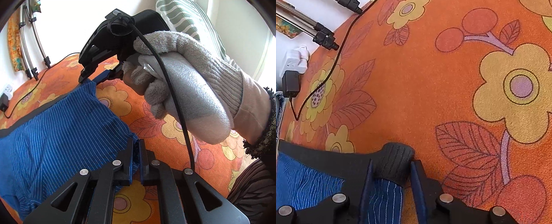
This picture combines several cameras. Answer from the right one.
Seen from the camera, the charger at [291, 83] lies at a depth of 37 cm.
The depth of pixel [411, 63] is 17 cm.
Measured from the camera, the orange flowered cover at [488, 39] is 13 cm away.
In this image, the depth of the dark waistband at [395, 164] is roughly 12 cm.
